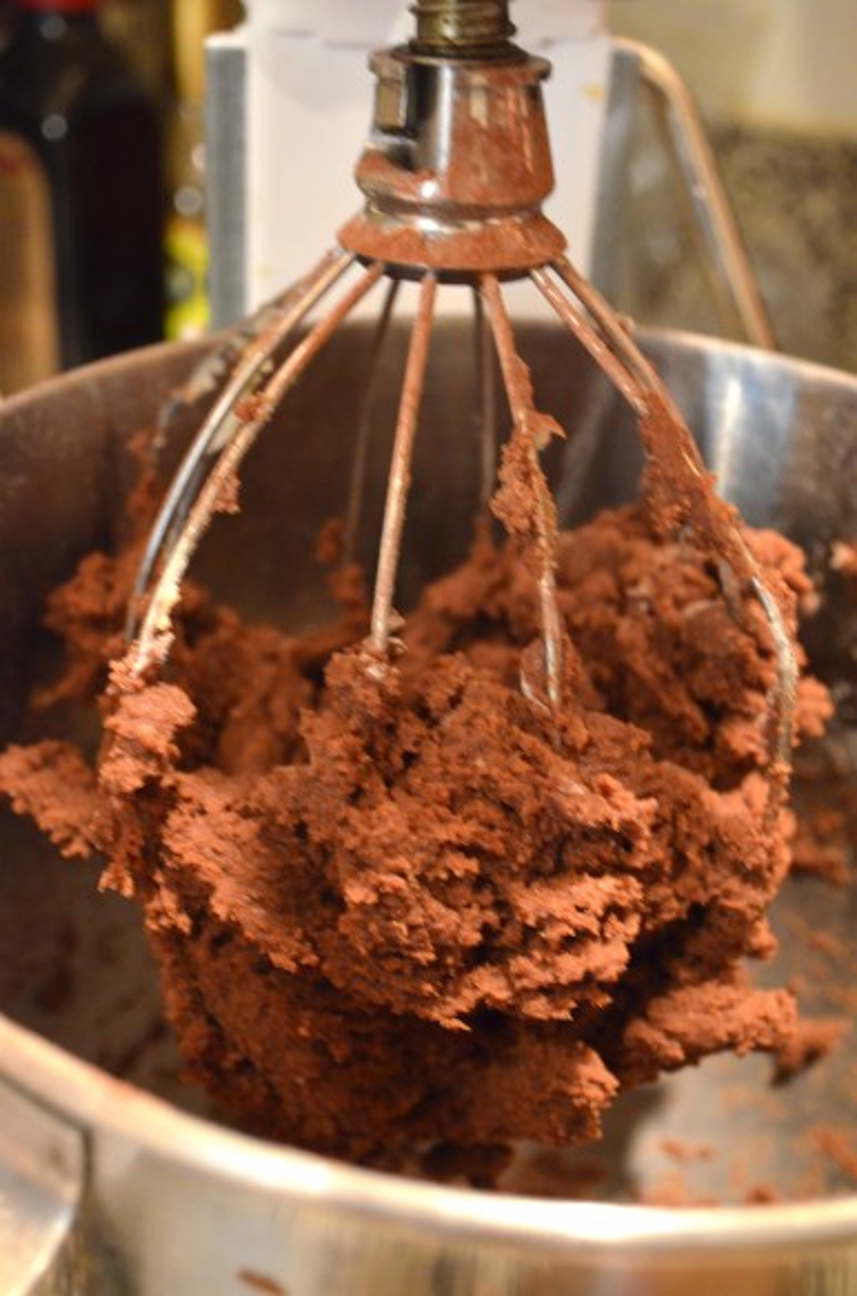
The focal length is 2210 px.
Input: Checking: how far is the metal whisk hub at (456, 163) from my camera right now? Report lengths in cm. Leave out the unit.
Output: 37
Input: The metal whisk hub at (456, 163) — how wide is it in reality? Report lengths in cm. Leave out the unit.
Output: 4
